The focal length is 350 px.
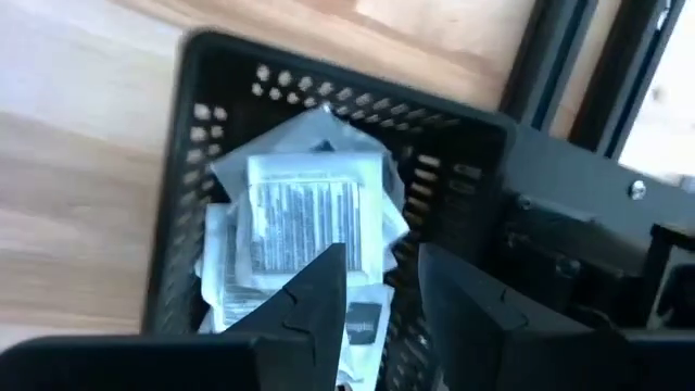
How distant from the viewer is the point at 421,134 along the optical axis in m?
0.157

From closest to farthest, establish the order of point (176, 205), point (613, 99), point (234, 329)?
1. point (234, 329)
2. point (176, 205)
3. point (613, 99)

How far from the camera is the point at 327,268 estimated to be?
0.085 m

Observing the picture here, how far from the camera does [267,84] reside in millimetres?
120

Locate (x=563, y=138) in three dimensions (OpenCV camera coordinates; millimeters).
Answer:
(116, -32, 194)

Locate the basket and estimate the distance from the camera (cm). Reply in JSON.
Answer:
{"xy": [197, 163], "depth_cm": 11.0}

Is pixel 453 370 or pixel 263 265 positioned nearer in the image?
pixel 453 370

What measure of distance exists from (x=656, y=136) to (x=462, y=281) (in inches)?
8.44

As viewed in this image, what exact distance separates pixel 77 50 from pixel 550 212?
218 millimetres

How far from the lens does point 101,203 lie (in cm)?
14.5

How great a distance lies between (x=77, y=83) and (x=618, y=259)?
0.698 ft

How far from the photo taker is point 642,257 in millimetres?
116

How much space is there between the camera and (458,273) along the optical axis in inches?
3.22

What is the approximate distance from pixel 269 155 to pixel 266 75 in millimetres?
28

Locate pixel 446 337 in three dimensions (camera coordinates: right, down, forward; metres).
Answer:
(0.021, 0.033, 0.082)

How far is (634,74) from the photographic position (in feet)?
0.593

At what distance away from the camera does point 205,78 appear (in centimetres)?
10.0

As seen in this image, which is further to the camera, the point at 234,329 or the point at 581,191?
the point at 581,191
